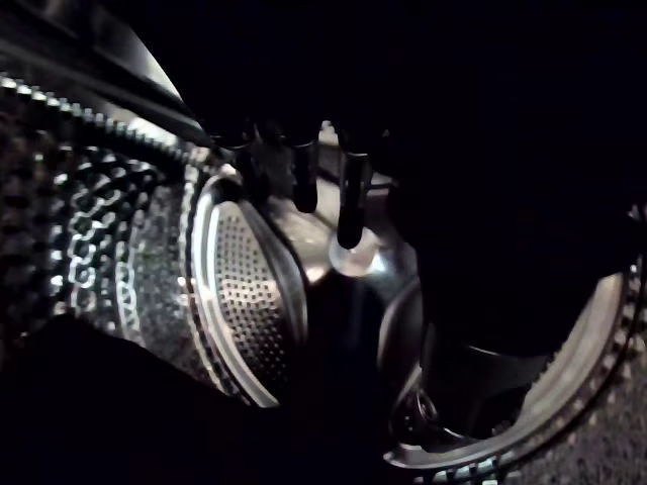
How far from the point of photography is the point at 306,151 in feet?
0.352

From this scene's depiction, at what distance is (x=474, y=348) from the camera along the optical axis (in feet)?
0.259

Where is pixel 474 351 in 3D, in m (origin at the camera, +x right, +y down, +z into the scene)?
(0.037, 0.025, 0.079)

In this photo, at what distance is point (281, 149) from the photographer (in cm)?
21.2

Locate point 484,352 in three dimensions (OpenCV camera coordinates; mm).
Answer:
(39, 25, 78)

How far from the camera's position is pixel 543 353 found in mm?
74

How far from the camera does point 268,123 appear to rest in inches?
3.97

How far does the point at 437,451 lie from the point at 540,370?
168 millimetres

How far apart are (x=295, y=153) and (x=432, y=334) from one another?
7.6cm

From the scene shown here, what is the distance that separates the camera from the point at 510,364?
0.077 meters

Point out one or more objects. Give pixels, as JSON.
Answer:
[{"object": "drum", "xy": [248, 304]}]

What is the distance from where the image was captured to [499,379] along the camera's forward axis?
0.084 metres

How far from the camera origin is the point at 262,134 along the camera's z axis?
136 mm
